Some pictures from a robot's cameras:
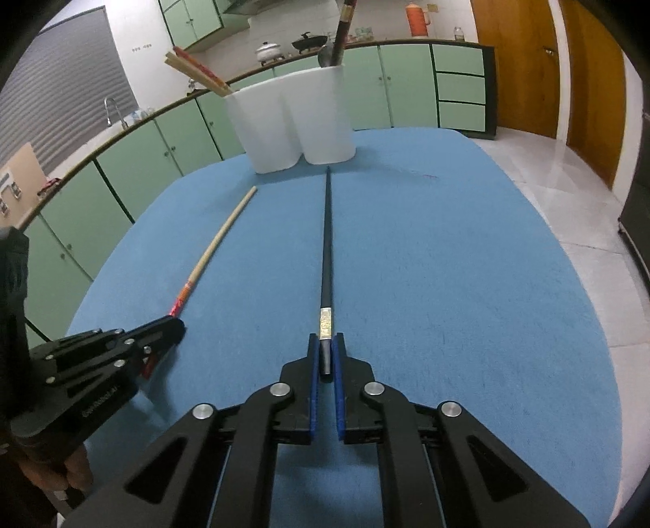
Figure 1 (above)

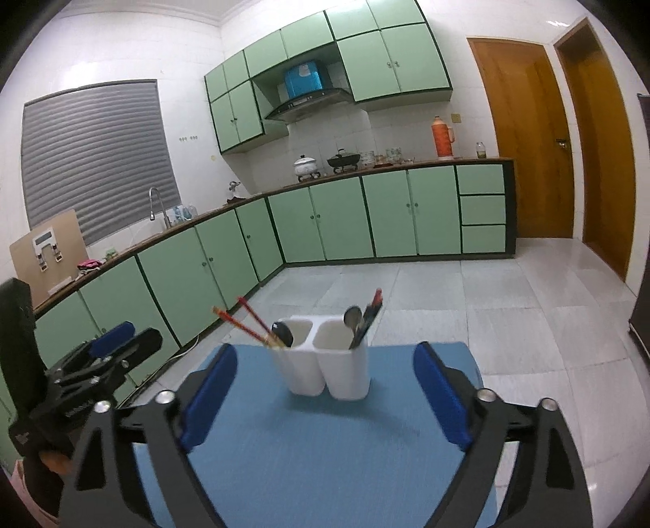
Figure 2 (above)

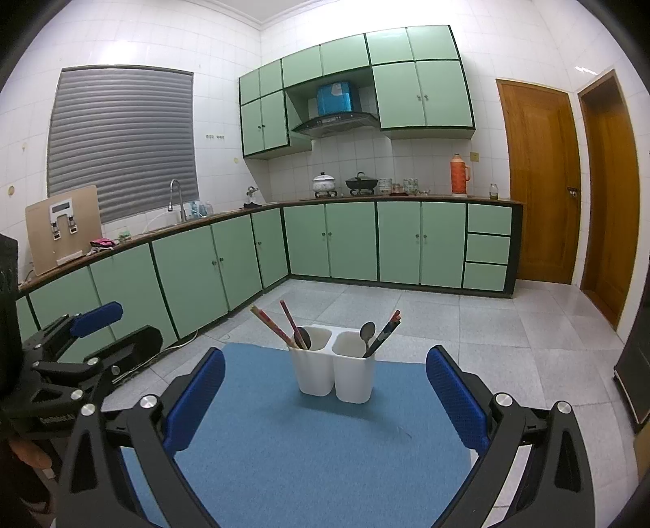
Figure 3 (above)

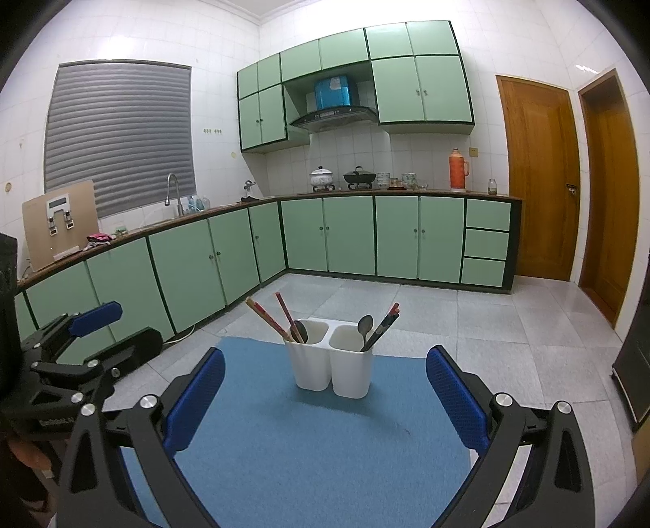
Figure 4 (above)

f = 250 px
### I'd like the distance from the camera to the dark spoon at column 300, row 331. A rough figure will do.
around 0.44 m

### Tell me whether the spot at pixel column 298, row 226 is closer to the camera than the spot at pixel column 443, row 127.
nope

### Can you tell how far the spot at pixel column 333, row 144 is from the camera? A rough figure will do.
around 2.42 m

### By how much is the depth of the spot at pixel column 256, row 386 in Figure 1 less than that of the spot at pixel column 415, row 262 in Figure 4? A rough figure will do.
1.84 m

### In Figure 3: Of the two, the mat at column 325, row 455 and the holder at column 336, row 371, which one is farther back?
the holder

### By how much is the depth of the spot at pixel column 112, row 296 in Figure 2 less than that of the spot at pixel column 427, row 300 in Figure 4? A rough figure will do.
0.76 m

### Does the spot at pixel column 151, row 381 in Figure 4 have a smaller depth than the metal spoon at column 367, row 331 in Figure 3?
nope

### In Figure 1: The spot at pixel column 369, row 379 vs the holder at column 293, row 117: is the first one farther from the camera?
nope

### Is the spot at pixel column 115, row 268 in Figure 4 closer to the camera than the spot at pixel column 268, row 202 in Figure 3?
yep

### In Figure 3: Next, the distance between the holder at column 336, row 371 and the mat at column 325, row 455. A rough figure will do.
around 0.15 m

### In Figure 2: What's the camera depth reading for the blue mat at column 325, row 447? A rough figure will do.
around 0.30 m

